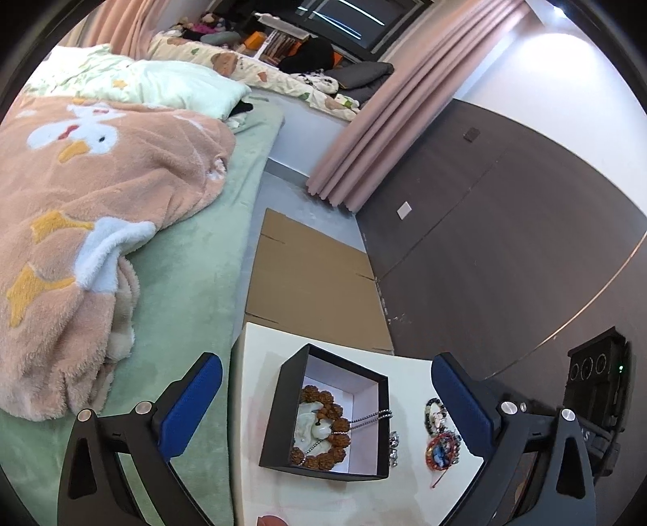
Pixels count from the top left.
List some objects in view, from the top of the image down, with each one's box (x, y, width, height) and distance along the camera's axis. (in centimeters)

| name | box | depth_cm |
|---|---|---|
| gray cushion | [324, 62, 70, 27] | 129.5 |
| green bed | [0, 98, 283, 428] | 26.3 |
| brown cardboard sheet | [245, 210, 148, 144] | 106.8 |
| black open box | [259, 344, 130, 137] | 27.0 |
| silver chain | [298, 409, 94, 57] | 22.6 |

